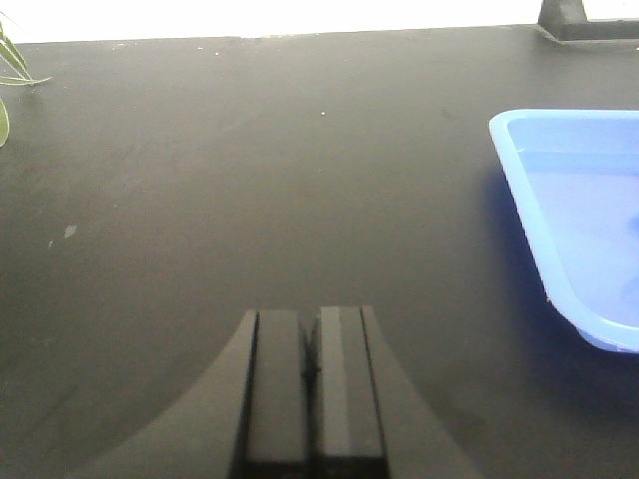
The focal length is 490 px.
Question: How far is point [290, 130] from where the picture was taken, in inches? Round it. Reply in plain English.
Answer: The z-distance from the camera to point [290, 130] is 19 inches.

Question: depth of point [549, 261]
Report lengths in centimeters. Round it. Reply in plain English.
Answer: The range from the camera to point [549, 261] is 27 centimeters.

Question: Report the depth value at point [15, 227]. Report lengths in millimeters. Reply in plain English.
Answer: Seen from the camera, point [15, 227] lies at a depth of 373 millimeters.

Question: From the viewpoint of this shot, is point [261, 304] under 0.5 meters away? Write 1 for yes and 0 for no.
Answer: 1

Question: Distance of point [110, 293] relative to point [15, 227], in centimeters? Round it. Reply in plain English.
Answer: The segment joining point [15, 227] and point [110, 293] has a length of 12 centimeters.

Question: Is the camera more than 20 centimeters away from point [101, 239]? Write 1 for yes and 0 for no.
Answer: 1

